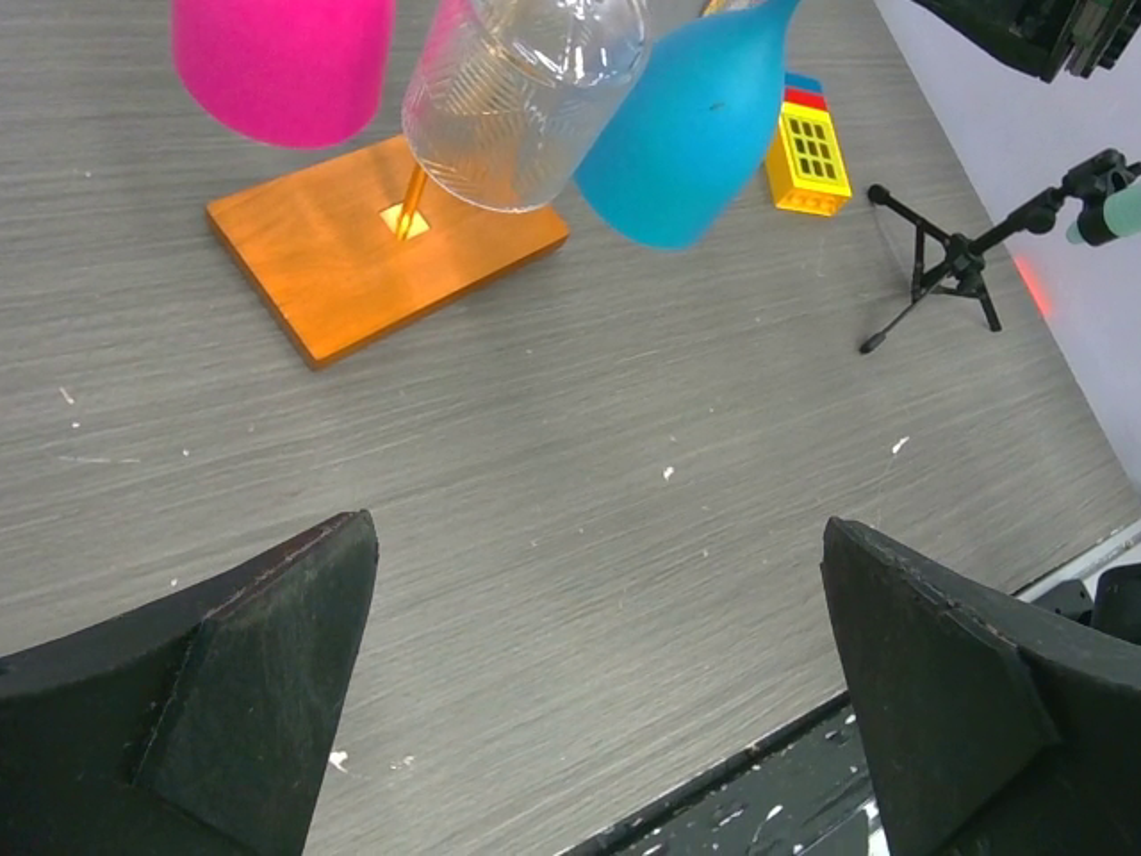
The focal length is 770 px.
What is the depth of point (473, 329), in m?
0.532
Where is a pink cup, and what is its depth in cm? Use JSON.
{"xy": [277, 57], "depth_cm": 27.9}
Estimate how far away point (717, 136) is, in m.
0.334
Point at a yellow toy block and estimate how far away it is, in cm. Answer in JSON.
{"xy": [806, 179], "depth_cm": 68.4}
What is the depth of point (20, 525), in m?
0.389
